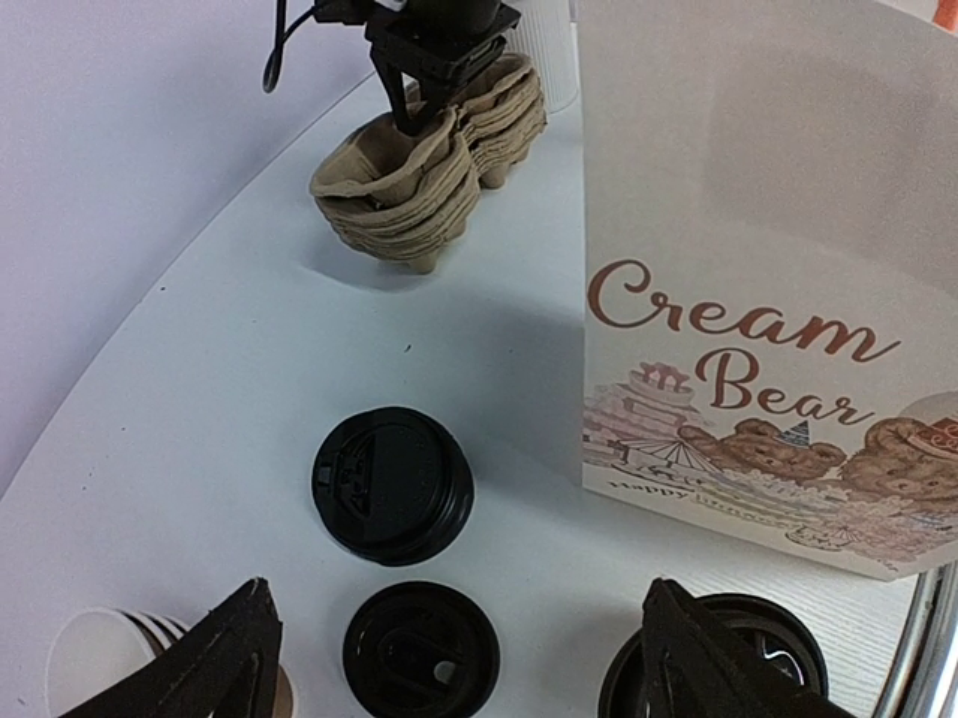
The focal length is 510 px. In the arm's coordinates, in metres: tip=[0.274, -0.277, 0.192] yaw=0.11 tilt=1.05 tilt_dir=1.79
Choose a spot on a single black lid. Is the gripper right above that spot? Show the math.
Single black lid: at (421, 648)
Spot straight below the gripper: (533, 637)
Offset right in the image ≈ -0.060 m
Offset up in the image ≈ -0.005 m
Image right, in the arm's axes = (cos(yaw), sin(yaw)) = (cos(0.11), sin(0.11)) = (0.994, 0.110)
Image up, in the arm's axes = (-sin(yaw), cos(yaw)) = (-0.110, 0.994)
Move = offset right * image right + offset up * image up = -0.060 * (0.994, 0.110) + (-0.005) * (-0.110, 0.994) = (-0.059, -0.012) m
Target = tip + move = (0.274, -0.277) + (-0.059, -0.012) = (0.215, -0.289) m
Length of the move = sqrt((-0.059)^2 + (-0.012)^2) = 0.060 m
Lined up (within 0.02 m)? 0.060 >= 0.02, so no
